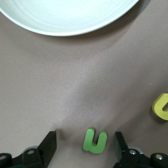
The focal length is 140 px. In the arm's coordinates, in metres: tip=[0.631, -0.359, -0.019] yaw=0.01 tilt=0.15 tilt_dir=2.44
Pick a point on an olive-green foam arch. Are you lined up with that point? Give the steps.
Olive-green foam arch: pixel (97, 148)
Spot straight below the gripper: (85, 136)
Error right in the picture ≈ 0.016 m
Error up in the picture ≈ -0.006 m
Picture right, in the arm's axes = (cos(yaw), sin(yaw)) = (cos(0.01), sin(0.01)) = (1.000, 0.010)
Picture up, in the arm's axes = (-sin(yaw), cos(yaw)) = (-0.010, 1.000)
Move = error right × picture right + error up × picture up = 0.016 × (1.000, 0.010) + (-0.006) × (-0.010, 1.000) = (0.016, -0.006) m
Target = tip + move = (0.631, -0.359) + (0.016, -0.006) = (0.647, -0.365) m
Distance to move = √(0.016² + (-0.006)²) = 0.017 m
Lined up (within 0.02 m)? 0.017 < 0.02, so yes
